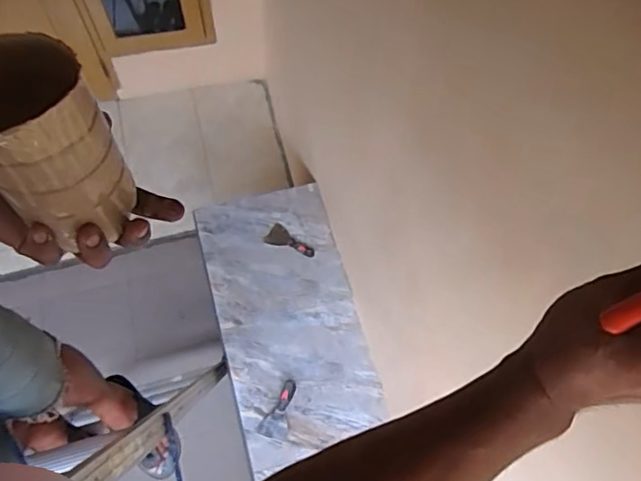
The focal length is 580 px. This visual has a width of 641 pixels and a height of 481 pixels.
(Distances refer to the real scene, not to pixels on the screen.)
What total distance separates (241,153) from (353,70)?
2.384 ft

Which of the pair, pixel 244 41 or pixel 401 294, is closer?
pixel 401 294

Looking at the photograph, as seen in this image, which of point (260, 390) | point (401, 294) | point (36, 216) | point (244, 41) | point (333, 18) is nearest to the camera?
point (36, 216)

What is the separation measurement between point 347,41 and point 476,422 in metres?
2.21

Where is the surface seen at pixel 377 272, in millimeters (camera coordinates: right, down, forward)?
(214, 122, 2177)

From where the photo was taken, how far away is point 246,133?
2805mm

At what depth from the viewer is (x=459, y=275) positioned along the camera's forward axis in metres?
2.00

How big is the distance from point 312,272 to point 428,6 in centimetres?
103.6

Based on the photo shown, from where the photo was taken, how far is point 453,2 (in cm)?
203.5

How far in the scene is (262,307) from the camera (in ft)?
6.46

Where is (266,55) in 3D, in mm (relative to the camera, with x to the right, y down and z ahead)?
(-242, -824, 2609)

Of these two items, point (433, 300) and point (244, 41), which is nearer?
point (433, 300)

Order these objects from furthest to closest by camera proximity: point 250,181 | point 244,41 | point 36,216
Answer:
point 250,181 → point 244,41 → point 36,216

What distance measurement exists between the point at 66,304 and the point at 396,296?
4.572 feet

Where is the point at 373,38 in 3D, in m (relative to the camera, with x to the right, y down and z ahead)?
(0.206, -0.788, 2.287)

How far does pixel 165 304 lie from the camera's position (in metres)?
2.50

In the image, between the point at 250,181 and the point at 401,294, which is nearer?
the point at 401,294

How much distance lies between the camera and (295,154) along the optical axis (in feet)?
8.79

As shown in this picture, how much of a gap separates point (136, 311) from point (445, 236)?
4.373 feet

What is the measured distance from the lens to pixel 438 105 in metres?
2.28

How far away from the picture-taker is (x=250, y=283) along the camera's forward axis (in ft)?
6.56

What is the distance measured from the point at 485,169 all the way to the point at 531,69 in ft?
1.19

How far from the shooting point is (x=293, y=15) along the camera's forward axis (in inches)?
94.20
